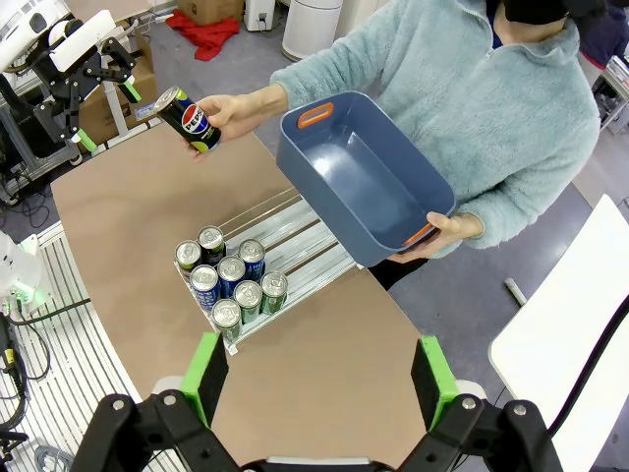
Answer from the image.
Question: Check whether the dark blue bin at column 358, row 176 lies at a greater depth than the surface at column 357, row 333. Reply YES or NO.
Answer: NO

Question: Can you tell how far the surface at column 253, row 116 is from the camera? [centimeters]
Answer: 62.5 centimeters

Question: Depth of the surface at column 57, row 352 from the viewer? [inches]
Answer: 28.8 inches

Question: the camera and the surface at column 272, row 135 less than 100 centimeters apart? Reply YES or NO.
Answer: NO

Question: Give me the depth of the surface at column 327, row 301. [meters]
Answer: 0.792 meters

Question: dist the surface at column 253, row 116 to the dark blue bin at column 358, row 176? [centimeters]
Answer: 22.8 centimeters

